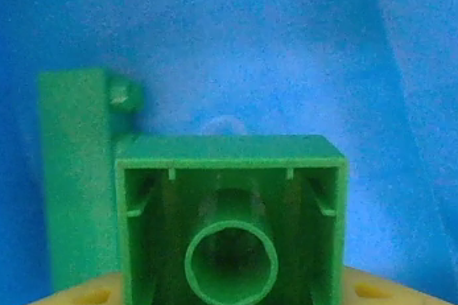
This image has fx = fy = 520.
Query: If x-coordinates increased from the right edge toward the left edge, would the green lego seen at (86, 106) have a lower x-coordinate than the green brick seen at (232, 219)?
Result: no
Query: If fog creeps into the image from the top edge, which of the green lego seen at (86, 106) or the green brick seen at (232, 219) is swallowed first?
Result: the green lego
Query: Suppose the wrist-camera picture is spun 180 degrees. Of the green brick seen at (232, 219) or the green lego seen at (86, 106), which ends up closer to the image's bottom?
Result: the green lego
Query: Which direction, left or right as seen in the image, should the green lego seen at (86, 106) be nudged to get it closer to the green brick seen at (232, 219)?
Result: right
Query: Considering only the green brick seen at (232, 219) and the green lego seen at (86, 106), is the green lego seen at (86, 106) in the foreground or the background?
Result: the background
